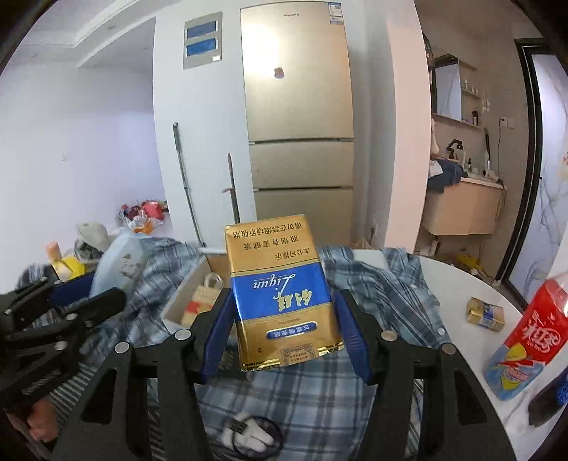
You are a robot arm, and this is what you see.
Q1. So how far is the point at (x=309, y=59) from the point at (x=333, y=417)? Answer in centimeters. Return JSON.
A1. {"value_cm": 122.5}

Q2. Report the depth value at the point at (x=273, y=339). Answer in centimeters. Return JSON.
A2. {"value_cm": 9.9}

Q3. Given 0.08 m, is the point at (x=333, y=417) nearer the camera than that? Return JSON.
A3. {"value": false}

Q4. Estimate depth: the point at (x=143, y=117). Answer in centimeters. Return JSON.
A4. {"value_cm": 251.2}

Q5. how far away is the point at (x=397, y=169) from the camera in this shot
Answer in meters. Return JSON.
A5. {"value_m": 1.069}

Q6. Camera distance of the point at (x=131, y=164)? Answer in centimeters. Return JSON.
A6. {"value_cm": 252.3}

